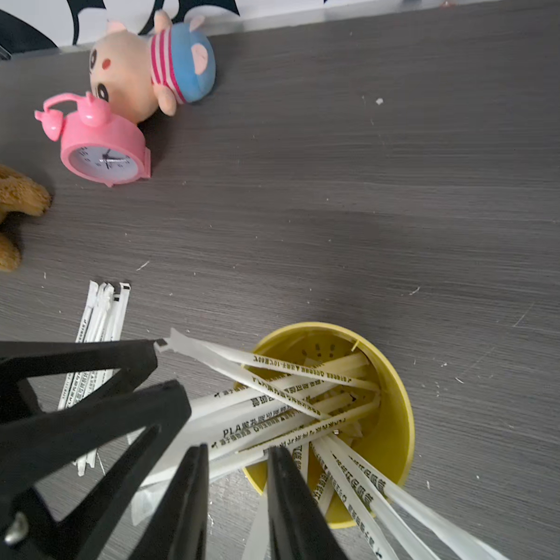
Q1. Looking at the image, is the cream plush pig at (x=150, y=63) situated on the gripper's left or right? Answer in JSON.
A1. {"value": "left"}

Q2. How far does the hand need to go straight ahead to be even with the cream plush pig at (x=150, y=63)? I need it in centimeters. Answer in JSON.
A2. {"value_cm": 39.8}

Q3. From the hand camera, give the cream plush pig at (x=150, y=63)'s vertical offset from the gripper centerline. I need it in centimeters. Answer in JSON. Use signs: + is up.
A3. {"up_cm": 14.0}

